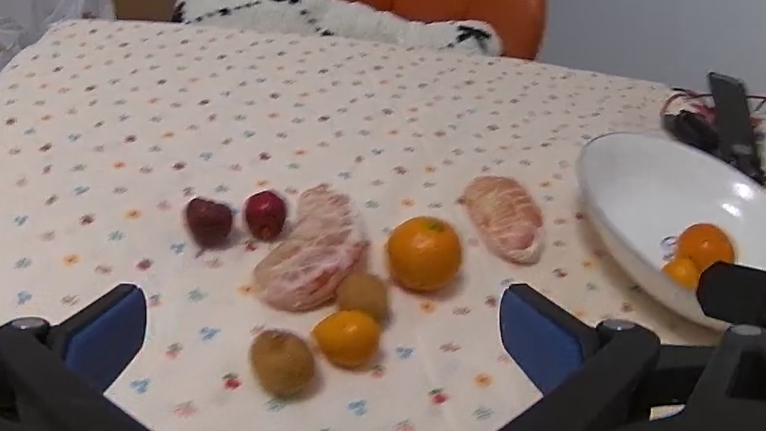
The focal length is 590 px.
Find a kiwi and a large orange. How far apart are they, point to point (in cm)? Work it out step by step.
Kiwi: pixel (361, 296), depth ~ 25.5 cm
Large orange: pixel (424, 253), depth ~ 27.8 cm
Difference across the image ~ 3.5 cm
Depth difference = 27.8 - 25.5 = 2.3 cm
Straight-line distance = sqrt(difference across the image**2 + depth difference**2) = sqrt(3.5**2 + 2.3**2) = 4.2 cm
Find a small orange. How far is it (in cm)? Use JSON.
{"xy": [349, 337], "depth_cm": 23.6}
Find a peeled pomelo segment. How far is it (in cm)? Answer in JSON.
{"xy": [315, 255], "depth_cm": 27.5}
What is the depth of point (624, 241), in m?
0.287
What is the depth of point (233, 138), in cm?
38.7
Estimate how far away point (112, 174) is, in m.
0.331
